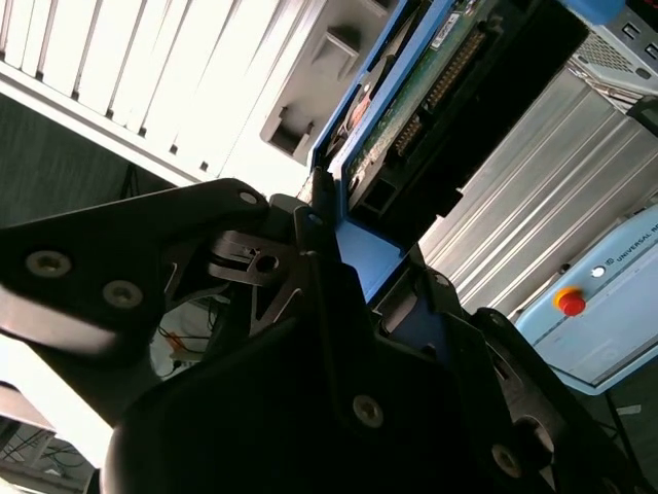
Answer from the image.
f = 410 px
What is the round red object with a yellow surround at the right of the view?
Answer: It is an emergency stop button.
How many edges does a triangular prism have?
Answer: Nine edges
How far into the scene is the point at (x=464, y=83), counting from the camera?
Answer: Approx. 10.9cm.
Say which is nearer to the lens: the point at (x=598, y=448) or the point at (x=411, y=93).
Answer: The point at (x=598, y=448).
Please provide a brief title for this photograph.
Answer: Robotic Gripper Above an Electronics Workspace
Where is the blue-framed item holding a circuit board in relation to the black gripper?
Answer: It is at the tips of the gripper's fingers.
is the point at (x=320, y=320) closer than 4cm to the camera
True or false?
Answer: False.
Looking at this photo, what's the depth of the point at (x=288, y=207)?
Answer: Approx. 12.3cm.
